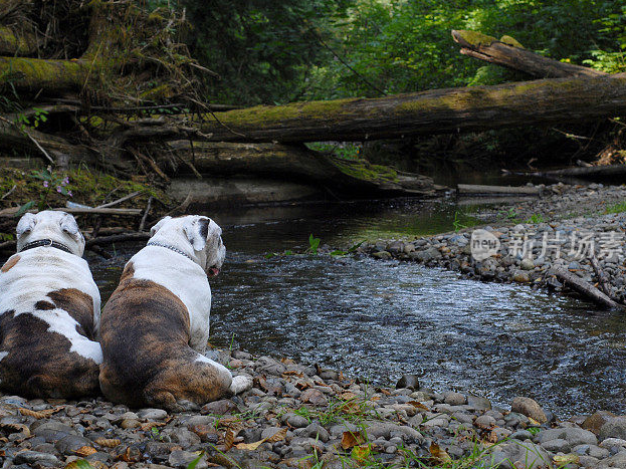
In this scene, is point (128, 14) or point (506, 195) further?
point (506, 195)

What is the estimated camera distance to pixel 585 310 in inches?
251

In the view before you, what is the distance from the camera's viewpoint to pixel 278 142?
1369 centimetres

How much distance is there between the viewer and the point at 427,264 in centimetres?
874

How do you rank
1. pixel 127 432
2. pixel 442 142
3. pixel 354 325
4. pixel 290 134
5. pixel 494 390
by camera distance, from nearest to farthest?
1. pixel 127 432
2. pixel 494 390
3. pixel 354 325
4. pixel 290 134
5. pixel 442 142

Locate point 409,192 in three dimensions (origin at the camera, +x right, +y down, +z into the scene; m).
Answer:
(2.39, -1.05, 15.68)

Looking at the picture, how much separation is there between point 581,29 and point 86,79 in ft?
50.2

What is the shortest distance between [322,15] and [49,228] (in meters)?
15.1

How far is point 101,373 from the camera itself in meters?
3.58

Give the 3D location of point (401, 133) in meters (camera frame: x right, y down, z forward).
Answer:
(1.90, -2.18, 13.58)

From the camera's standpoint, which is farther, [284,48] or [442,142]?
[442,142]

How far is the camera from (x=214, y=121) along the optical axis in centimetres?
1326

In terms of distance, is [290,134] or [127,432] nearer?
[127,432]

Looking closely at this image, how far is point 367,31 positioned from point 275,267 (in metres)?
20.8

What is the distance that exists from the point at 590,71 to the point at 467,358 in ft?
39.3

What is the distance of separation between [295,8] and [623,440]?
1490cm

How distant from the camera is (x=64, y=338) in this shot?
12.2 feet

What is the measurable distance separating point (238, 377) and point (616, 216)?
792 centimetres

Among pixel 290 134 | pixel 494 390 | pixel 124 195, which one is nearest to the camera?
pixel 494 390

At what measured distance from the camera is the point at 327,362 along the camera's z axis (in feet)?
16.9

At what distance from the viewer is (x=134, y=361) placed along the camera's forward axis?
11.5 feet

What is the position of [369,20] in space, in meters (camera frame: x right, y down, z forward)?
(2.40, -9.15, 27.06)

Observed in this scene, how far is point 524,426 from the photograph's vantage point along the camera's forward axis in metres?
3.68
